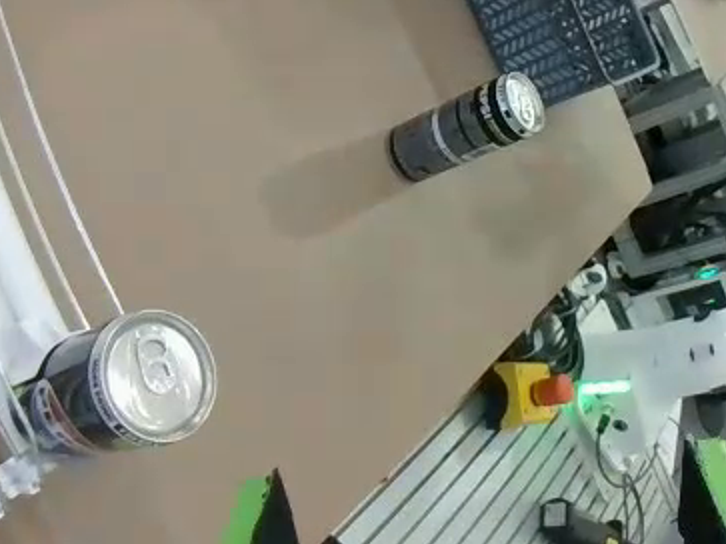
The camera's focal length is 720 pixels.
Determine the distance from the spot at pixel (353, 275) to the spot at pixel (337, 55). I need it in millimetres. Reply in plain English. Going straight from the spot at pixel (353, 275) to the spot at pixel (337, 55) covers 207 mm.
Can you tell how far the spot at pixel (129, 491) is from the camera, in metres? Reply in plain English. The spot at pixel (129, 491) is at a depth of 0.410 m.
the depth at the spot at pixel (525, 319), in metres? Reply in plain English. The spot at pixel (525, 319) has a depth from the camera of 0.743 m.
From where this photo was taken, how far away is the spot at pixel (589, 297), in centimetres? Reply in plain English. In camera coordinates, the spot at pixel (589, 297) has a depth of 108.5 cm.
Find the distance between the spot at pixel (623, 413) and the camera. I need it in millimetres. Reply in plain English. From the viewpoint of this photo, the spot at pixel (623, 413) is 981 mm away.
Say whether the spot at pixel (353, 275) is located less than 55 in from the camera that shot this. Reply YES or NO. YES
